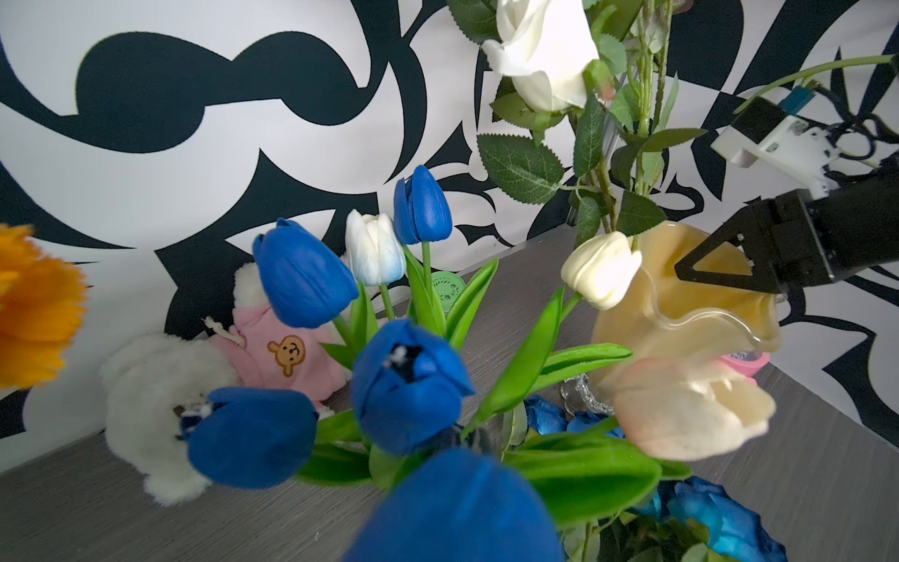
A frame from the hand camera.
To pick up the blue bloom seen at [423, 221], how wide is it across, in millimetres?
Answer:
Approx. 30 millimetres.
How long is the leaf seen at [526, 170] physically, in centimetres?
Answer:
Approx. 5.4 centimetres.
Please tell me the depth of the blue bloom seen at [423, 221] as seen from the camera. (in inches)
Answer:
Approx. 7.0 inches.
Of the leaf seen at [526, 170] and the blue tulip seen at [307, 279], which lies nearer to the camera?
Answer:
The blue tulip.
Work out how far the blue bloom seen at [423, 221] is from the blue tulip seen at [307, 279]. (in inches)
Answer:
Approx. 2.9 inches.
